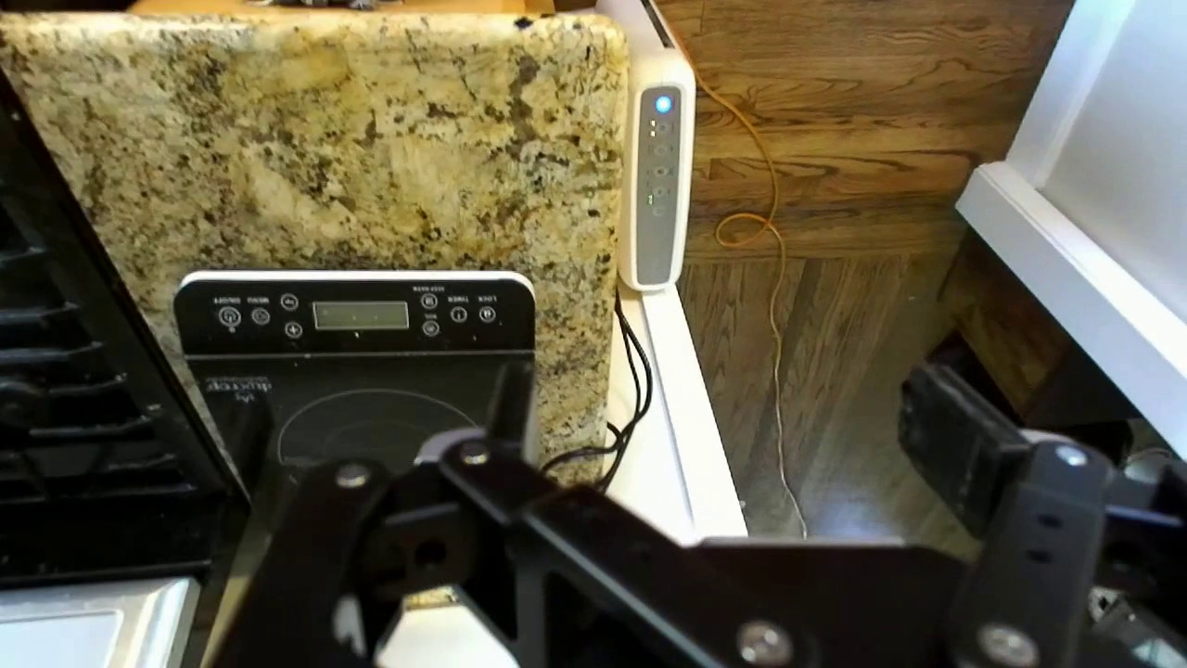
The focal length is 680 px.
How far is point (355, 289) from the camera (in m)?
0.560
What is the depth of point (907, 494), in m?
2.810
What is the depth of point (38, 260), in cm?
53.4
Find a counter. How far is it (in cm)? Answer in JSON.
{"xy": [400, 176], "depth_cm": 54.2}
